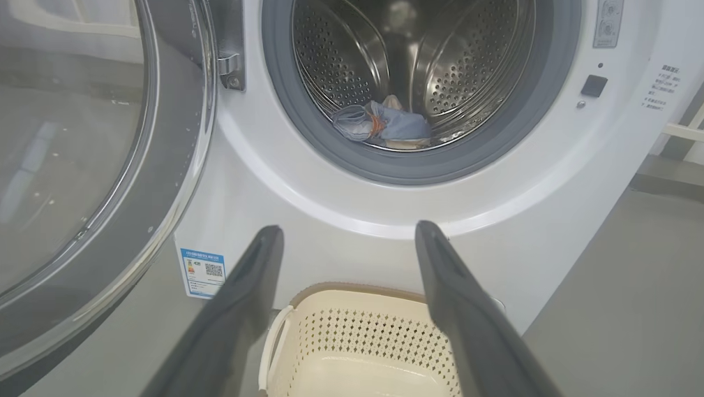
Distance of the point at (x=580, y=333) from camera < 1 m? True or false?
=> true
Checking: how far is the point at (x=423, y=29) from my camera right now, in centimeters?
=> Estimated at 61.6 cm.
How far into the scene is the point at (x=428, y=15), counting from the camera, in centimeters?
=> I'd estimate 59.8 cm.
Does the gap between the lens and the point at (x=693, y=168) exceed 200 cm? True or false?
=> false
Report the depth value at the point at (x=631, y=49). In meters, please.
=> Looks like 0.327 m.
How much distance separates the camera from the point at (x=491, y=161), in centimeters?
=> The depth is 42.1 cm.
